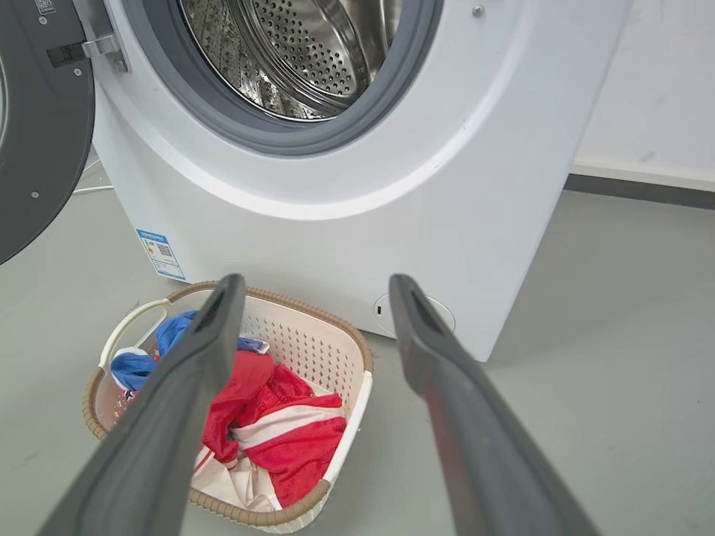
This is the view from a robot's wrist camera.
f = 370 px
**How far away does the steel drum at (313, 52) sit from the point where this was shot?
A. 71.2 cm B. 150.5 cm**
A

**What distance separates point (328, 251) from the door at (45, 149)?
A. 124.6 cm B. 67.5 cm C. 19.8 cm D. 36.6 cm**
D

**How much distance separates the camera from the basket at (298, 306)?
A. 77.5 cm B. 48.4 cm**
B

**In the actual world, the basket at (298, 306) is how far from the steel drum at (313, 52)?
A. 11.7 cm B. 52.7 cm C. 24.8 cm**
B

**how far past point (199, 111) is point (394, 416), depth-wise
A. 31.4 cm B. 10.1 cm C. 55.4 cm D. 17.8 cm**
B

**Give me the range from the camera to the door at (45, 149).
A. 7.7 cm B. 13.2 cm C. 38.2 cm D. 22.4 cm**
C

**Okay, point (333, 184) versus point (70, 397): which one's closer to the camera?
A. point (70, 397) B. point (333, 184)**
B

